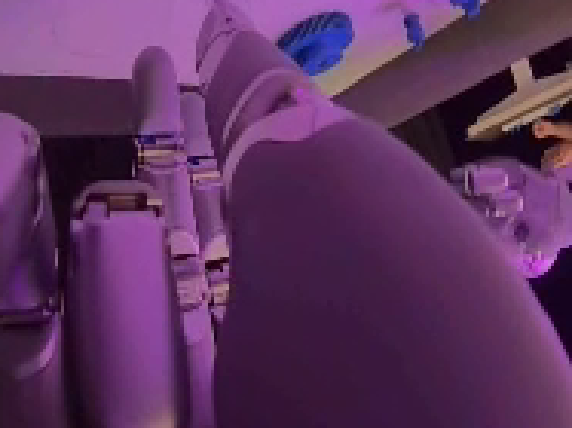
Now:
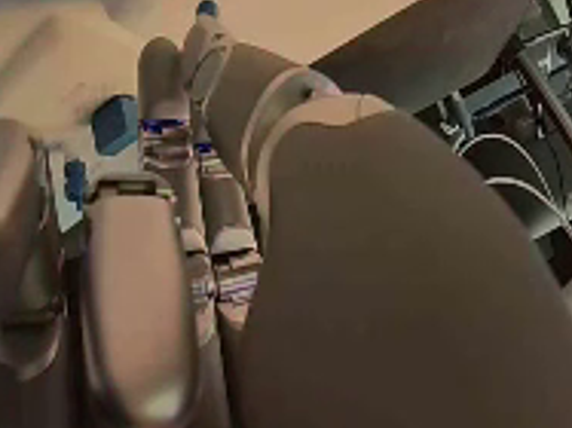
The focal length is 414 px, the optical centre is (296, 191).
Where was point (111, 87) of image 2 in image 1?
out of view
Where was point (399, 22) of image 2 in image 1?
out of view
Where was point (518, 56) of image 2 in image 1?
out of view
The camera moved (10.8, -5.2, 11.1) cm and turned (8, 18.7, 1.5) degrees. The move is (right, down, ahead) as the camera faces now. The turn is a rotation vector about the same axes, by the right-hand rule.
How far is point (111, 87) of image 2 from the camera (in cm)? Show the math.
In image 1: out of view, so can't triangulate
Depth by eye ≈ 18.0 cm
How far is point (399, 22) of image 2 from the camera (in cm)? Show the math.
In image 1: out of view, so can't triangulate
Depth by eye ≈ 29.1 cm
